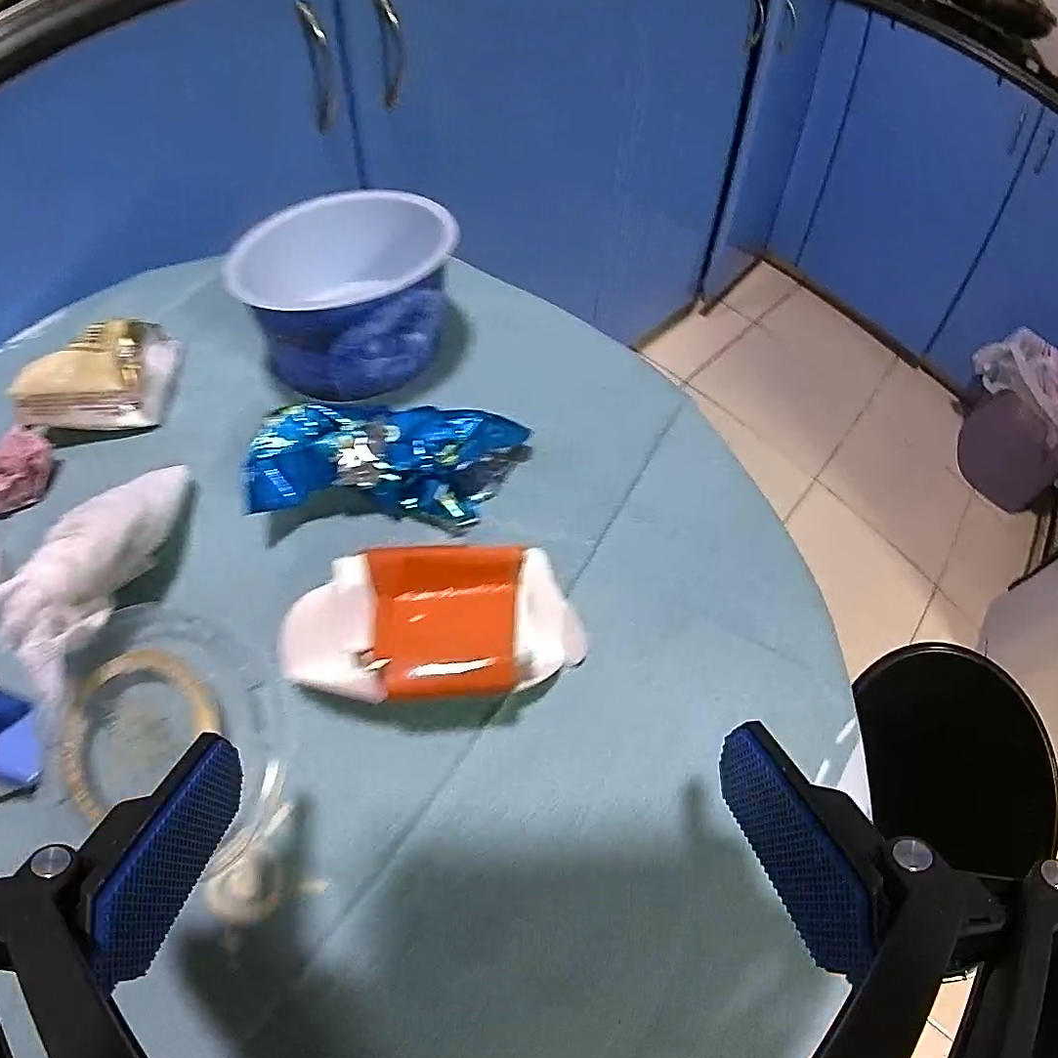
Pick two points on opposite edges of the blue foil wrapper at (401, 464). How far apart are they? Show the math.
True size ≈ 8.5 cm
Edge pixels: (248, 451), (507, 473)
Apparent size = √((507 - 248)² + (473 - 451)²) = 260 px
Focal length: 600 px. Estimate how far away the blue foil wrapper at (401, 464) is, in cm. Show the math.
Distance from the camera = focal length × true size / apparent size = 600 × 8.5 / 260 = 19.6 cm
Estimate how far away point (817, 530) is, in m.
0.888
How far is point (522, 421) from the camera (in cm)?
21.3
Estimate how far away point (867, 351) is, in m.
1.111
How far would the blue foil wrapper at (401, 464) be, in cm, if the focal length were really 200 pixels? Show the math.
Distance from the camera = focal length × true size / apparent size = 200 × 8.5 / 260 = 6.5 cm
